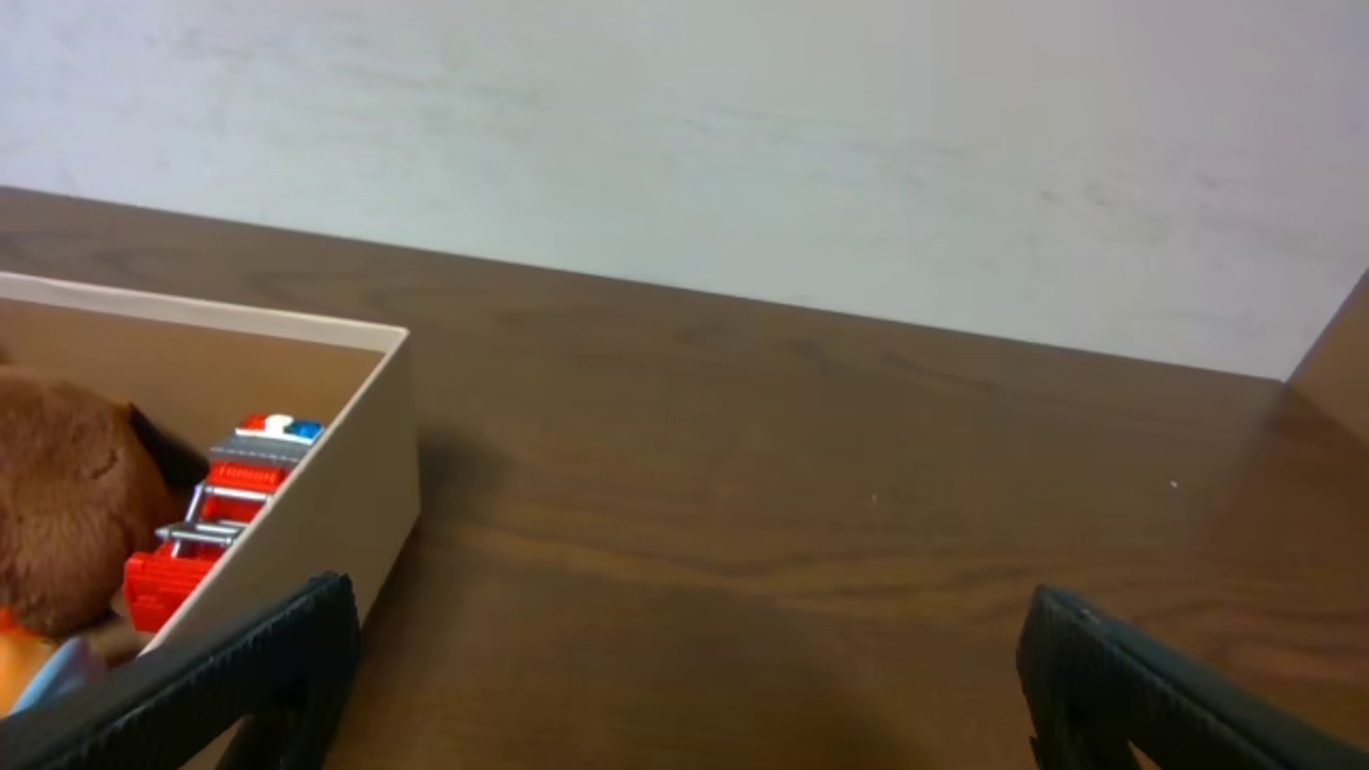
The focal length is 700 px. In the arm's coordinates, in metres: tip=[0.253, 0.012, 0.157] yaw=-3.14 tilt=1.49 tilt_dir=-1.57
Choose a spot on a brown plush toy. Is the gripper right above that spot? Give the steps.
Brown plush toy: pixel (88, 499)
Where the gripper would land: below the image
Error right in the image ≈ -0.192 m
Error up in the image ≈ 0.114 m
Image right, in the arm's axes = (cos(yaw), sin(yaw)) = (cos(-3.14), sin(-3.14)) = (-1.000, -0.002)
Image up, in the arm's axes = (-sin(yaw), cos(yaw)) = (0.002, -1.000)
Move = error right · image right + error up · image up = -0.192 · (-1.000, -0.002) + 0.114 · (0.002, -1.000) = (0.192, -0.114) m
Target = tip + move = (0.253, 0.012) + (0.192, -0.114) = (0.445, -0.102) m
Length of the move = √(0.192² + (-0.114)²) = 0.223 m
Lined up (within 0.02 m)? 0.223 ≥ 0.02, so no
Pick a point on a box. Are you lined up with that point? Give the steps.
Box: pixel (210, 362)
Where the gripper would land: below the image
Error right in the image ≈ -0.193 m
Error up in the image ≈ 0.189 m
Image right, in the arm's axes = (cos(yaw), sin(yaw)) = (cos(-3.14), sin(-3.14)) = (-1.000, -0.002)
Image up, in the arm's axes = (-sin(yaw), cos(yaw)) = (0.002, -1.000)
Move = error right · image right + error up · image up = -0.193 · (-1.000, -0.002) + 0.189 · (0.002, -1.000) = (0.193, -0.189) m
Target = tip + move = (0.253, 0.012) + (0.193, -0.189) = (0.446, -0.177) m
Length of the move = √(0.193² + (-0.189)²) = 0.270 m
Lined up (within 0.02 m)? 0.270 ≥ 0.02, so no
